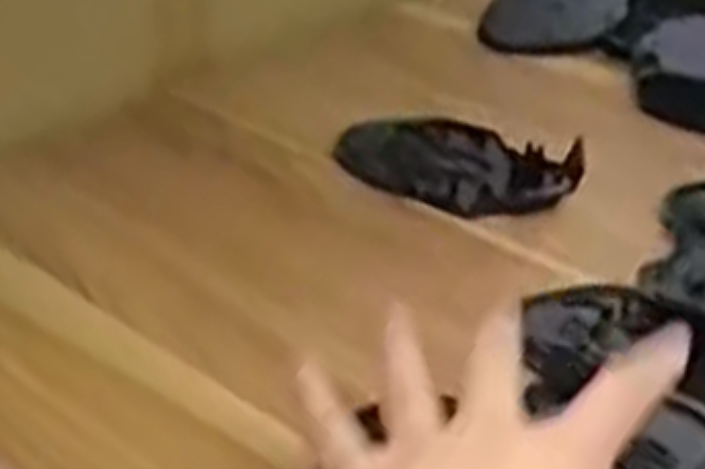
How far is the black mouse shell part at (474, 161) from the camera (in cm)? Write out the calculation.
Endpoints: (332, 148), (578, 185)
True size ≈ 11.6 cm
Apparent size = √((578 − 332)² + (185 − 148)²) = 249 px
Focal length ≈ 1630 px
Depth = focal length × true size ÷ apparent size = 1630 × 11.6 ÷ 249 = 75.9 cm
